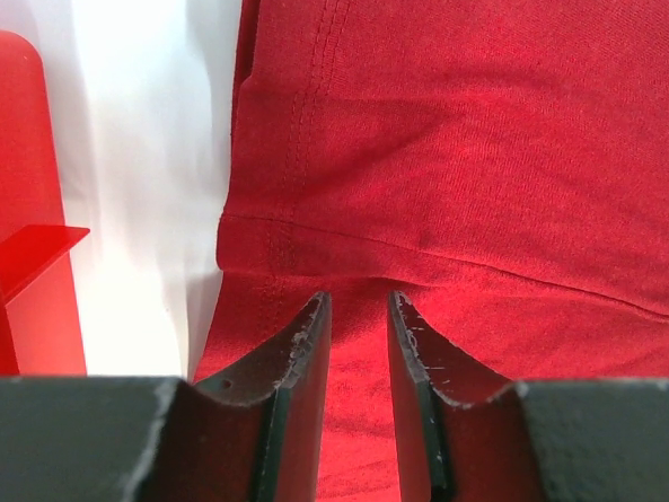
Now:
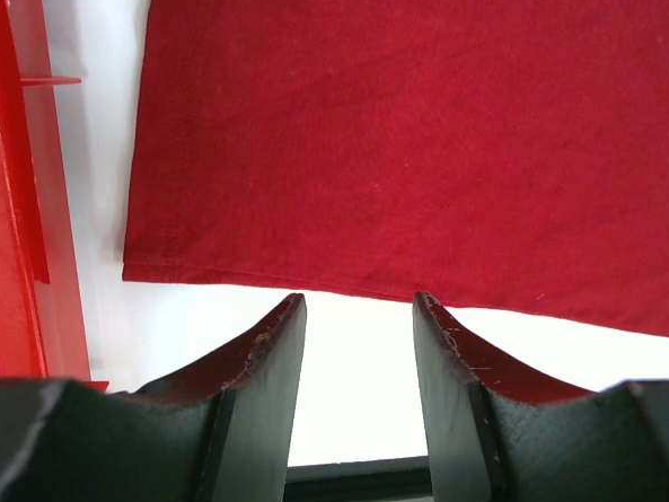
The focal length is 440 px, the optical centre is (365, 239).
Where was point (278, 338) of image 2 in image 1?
on the gripper
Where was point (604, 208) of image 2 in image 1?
out of view
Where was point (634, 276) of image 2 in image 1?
out of view
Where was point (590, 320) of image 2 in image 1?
out of view
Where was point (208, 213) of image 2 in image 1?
out of view
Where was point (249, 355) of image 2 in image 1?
on the gripper
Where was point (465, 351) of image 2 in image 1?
on the gripper
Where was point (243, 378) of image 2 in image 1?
on the gripper
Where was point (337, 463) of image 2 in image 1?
out of view
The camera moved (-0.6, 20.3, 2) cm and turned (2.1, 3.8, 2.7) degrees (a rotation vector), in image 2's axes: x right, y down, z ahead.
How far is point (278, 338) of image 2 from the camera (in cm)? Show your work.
Match in image 1: it moves with the camera, so can't triangulate
Estimated depth ≈ 10.2 cm
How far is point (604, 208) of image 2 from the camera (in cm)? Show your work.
Match in image 1: out of view, so can't triangulate
Estimated depth ≈ 24.0 cm
